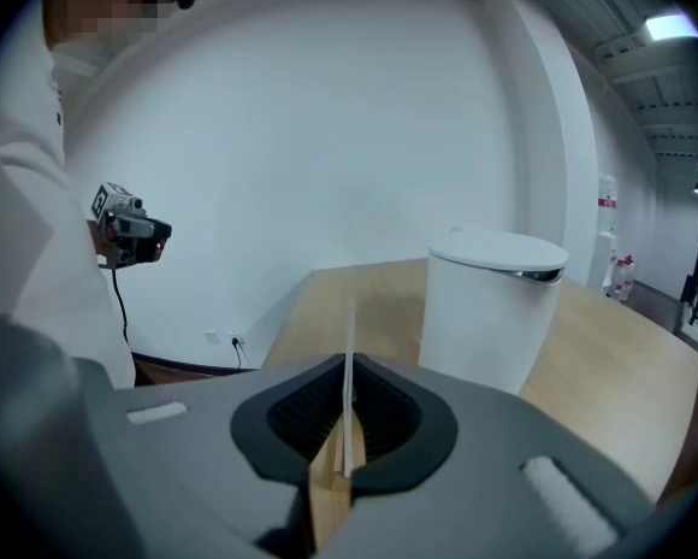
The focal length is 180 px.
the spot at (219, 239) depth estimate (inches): 33
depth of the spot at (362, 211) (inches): 30
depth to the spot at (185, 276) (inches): 36
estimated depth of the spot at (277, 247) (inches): 33
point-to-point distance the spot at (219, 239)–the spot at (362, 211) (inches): 30
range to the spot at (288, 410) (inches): 3
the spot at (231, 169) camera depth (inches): 27
